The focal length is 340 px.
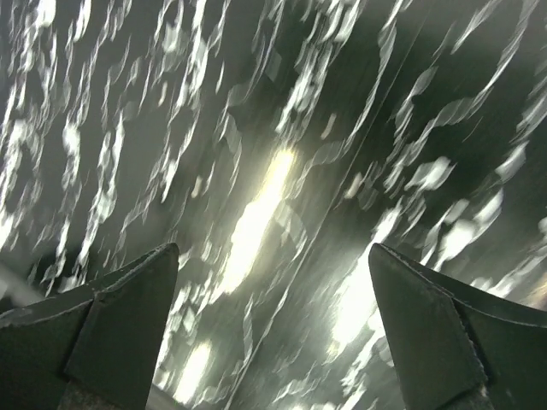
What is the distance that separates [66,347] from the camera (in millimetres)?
71

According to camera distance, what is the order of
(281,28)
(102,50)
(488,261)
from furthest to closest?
(102,50), (281,28), (488,261)

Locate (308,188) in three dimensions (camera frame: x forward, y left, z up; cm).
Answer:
(26.5, -2.5, 1.6)

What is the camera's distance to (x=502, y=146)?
21.9cm

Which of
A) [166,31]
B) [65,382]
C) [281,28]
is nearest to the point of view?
[65,382]

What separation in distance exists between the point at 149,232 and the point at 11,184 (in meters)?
0.20

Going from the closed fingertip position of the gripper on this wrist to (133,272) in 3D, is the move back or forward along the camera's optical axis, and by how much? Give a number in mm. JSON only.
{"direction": "back", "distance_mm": 40}

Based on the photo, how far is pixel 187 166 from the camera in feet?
0.99

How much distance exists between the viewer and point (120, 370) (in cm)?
9.5

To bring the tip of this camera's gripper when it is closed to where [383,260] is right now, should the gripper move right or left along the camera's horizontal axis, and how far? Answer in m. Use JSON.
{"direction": "right", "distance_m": 0.044}

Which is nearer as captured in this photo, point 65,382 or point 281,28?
point 65,382

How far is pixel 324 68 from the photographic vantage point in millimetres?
253

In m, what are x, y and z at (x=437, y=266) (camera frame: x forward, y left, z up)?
(0.238, -0.115, -0.042)

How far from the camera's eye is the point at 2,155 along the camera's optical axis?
0.38 meters

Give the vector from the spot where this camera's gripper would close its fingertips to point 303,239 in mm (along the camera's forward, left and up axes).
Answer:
(121, -23, -6)

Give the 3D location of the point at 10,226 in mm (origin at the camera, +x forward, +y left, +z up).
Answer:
(388, 312, -21)

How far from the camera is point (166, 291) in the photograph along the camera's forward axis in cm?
13.3

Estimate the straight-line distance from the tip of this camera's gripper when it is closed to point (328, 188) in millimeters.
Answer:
123

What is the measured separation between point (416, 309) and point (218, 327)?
0.24m

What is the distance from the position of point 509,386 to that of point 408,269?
49 millimetres

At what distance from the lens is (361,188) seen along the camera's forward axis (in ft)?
0.82

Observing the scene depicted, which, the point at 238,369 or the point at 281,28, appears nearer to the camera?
the point at 281,28

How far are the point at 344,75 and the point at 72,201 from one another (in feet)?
0.99

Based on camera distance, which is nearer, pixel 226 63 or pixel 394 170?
pixel 394 170

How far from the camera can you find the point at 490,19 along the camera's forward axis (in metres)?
0.21

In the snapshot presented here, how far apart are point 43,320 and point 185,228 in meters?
0.24

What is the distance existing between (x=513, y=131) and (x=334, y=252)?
0.15 metres
